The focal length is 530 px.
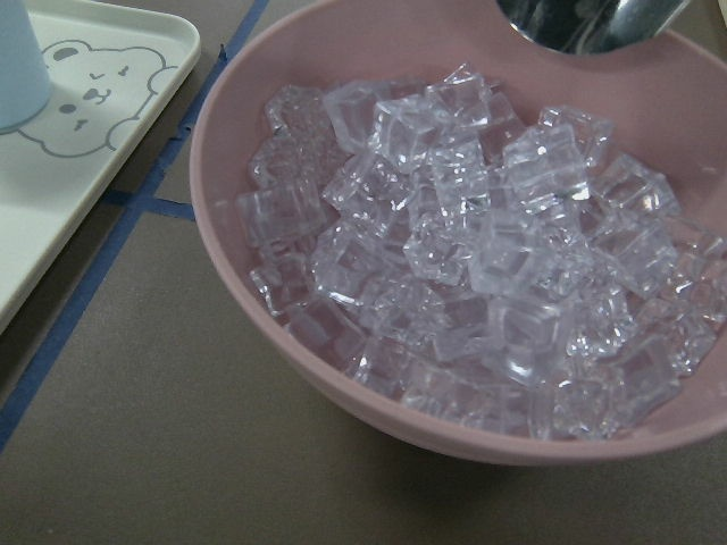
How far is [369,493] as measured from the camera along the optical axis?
0.655 feet

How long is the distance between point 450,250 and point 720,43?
32.5 cm

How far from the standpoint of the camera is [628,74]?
22.1 cm

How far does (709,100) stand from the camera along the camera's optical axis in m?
0.203

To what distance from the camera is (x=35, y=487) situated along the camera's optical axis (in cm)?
19.6

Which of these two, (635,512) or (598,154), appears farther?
(598,154)

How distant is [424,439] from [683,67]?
0.181 meters

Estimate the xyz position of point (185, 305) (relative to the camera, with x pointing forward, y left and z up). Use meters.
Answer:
(0.241, 0.081, -0.014)

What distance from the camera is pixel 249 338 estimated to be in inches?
9.18

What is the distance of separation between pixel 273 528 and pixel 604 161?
0.198 m

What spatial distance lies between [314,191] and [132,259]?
0.353ft

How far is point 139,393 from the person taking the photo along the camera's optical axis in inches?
8.57

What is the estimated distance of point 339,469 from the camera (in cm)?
20.4

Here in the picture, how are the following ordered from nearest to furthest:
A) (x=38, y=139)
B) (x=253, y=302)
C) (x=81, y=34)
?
(x=253, y=302) < (x=38, y=139) < (x=81, y=34)

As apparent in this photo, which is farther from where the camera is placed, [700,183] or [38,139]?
[38,139]

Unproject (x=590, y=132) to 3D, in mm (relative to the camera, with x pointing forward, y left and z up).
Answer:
(226, -97, 61)

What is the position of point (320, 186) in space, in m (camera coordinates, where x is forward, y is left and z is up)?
(0.211, 0.017, 0.035)

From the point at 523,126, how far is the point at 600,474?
0.488 ft

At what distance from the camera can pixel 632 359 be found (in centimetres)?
17.3

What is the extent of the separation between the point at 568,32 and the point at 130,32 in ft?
0.927

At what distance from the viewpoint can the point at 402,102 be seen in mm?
216

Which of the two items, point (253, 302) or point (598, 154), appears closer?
point (253, 302)

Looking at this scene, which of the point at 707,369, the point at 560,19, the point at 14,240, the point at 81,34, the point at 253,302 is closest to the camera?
the point at 253,302
